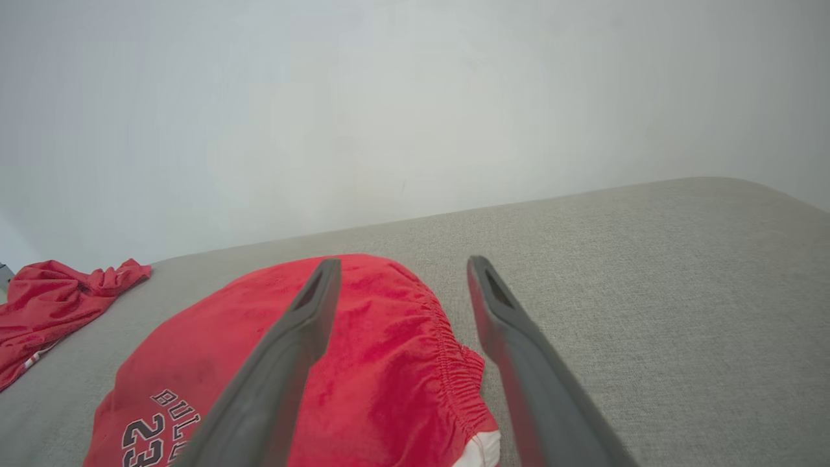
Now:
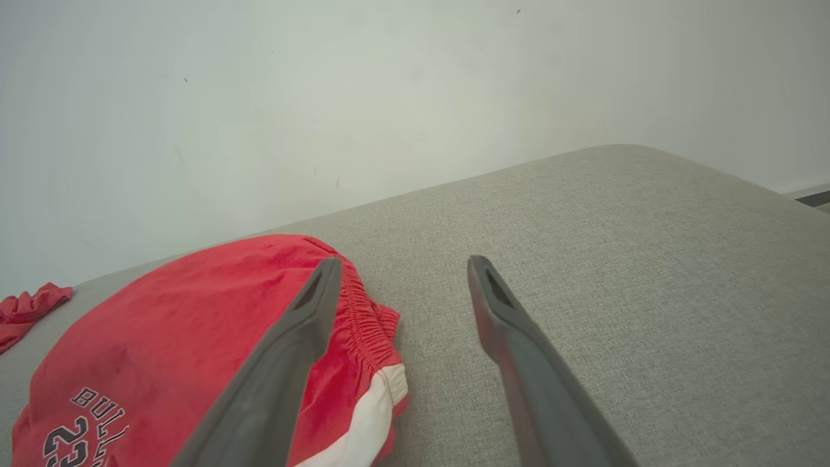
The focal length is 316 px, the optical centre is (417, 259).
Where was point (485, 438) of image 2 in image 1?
out of view
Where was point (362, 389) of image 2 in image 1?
[454, 453]
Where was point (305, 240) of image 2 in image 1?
[390, 266]
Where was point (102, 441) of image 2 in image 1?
[176, 443]
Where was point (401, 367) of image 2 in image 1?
[496, 435]
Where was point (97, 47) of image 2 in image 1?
[194, 41]
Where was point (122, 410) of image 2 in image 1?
[198, 416]
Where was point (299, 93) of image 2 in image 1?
[377, 98]
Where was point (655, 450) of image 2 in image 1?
out of view
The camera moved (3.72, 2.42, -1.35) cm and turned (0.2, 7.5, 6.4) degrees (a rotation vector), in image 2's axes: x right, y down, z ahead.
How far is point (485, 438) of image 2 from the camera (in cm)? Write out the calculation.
In image 1: out of view, so can't triangulate
Depth: about 16.5 cm
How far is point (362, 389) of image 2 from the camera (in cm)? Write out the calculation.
In image 1: (454, 453)
Lens distortion: small
Corrected for the turn = (454, 453) rotated by (-0.2, -7.5, -6.4) degrees = (434, 449)
Parallax in x = 434 - 362 = 72 px
Pixels from centre = 434 - 417 = 17 px
Depth = (focal length * move right - pixels from centre * move ahead) / parallax = (316 * 3.72 - 17 * (-1.35)) / 72 = (1175.52 - (-22.95)) / 72 = 1198.47 / 72 = 16.6 cm
